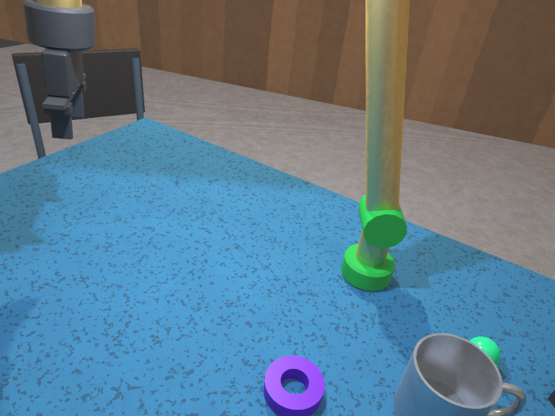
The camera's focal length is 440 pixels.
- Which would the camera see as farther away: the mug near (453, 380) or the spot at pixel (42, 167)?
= spot at pixel (42, 167)
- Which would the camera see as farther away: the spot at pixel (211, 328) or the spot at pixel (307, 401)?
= spot at pixel (211, 328)
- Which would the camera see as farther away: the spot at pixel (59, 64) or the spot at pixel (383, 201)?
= spot at pixel (383, 201)
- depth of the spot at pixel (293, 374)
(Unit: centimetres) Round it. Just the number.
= 51
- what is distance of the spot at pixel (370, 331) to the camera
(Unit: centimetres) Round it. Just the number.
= 58
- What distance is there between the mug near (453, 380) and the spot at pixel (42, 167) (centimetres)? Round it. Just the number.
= 78
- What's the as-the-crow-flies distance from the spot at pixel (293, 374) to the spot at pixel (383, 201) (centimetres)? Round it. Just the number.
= 24
